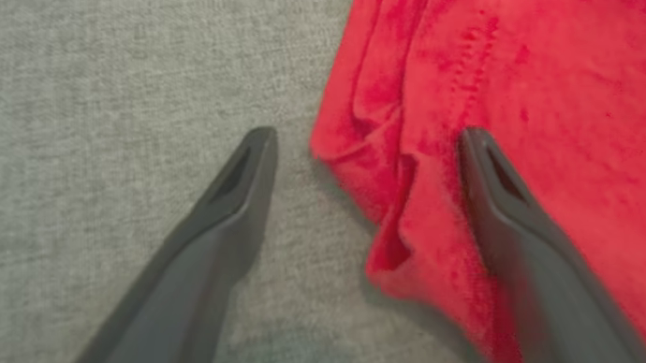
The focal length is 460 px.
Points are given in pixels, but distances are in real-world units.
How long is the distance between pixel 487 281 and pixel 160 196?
6.6 cm

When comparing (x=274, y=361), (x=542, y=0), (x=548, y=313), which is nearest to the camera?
(x=548, y=313)

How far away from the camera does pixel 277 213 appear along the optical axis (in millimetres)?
97

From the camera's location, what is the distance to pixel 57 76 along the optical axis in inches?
4.12

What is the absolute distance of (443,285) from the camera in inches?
3.39

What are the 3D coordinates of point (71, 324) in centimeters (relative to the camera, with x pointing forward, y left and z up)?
(8.9, 4.5, -2.6)

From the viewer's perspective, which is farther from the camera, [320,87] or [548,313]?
[320,87]

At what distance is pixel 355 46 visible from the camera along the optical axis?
0.107 metres

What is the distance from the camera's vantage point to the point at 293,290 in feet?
0.304

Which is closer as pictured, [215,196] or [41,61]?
[215,196]

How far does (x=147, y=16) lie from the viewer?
11.1 cm

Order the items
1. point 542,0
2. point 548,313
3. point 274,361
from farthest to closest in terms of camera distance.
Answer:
point 542,0 > point 274,361 > point 548,313

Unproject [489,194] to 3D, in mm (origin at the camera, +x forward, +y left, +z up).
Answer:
(84, -31, -2)

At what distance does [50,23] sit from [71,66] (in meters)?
0.015

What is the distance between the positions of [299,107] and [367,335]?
0.050m

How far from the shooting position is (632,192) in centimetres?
9.5

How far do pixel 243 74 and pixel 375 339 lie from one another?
0.064 metres

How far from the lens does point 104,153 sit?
0.099m

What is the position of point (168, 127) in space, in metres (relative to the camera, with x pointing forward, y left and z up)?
(0.102, 0.034, 0.012)

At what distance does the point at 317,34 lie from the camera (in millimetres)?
111

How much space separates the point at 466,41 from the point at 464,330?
0.208 feet

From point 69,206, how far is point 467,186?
0.080m

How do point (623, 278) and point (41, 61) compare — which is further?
point (41, 61)
